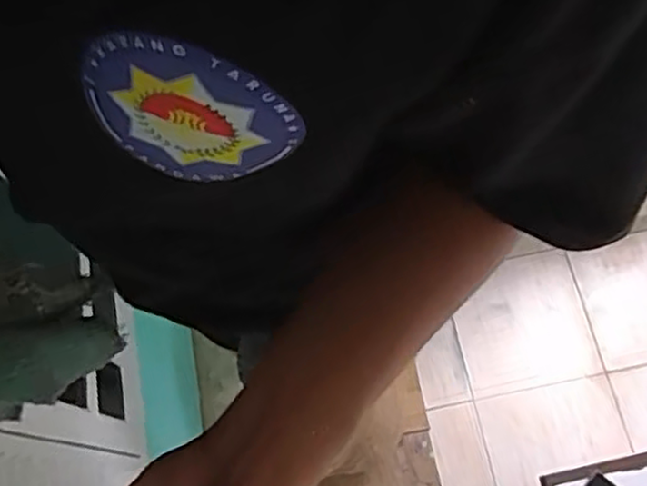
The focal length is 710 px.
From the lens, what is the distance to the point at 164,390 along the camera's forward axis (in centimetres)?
208.2

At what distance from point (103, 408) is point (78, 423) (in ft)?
0.331

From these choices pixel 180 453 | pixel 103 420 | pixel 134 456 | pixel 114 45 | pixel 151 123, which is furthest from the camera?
pixel 134 456

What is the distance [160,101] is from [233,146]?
0.027 meters

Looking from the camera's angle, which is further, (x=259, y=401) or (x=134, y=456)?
(x=134, y=456)

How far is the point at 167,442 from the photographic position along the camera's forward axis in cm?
200.6

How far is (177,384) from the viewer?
6.970ft

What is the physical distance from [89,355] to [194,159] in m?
0.253

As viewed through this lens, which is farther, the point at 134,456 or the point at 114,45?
the point at 134,456

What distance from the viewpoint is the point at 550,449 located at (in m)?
2.059

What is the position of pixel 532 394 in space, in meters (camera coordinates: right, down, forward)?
(0.616, 0.444, 2.123)

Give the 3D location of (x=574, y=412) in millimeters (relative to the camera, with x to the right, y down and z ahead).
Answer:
(725, 488, 2086)

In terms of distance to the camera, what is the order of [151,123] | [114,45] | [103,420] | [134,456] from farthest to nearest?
1. [134,456]
2. [103,420]
3. [151,123]
4. [114,45]

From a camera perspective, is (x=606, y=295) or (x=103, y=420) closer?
(x=103, y=420)

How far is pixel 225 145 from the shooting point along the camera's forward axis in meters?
0.226

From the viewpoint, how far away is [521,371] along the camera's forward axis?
2155 mm

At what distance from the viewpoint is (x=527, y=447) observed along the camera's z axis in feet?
6.777

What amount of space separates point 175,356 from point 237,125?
6.638ft

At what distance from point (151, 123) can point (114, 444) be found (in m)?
1.345

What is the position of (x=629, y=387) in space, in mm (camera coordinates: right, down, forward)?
(895, 420, 2110)

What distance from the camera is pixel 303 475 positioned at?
1.089 feet

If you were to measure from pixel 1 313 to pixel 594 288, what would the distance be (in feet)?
6.796

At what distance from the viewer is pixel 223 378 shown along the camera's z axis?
2200mm
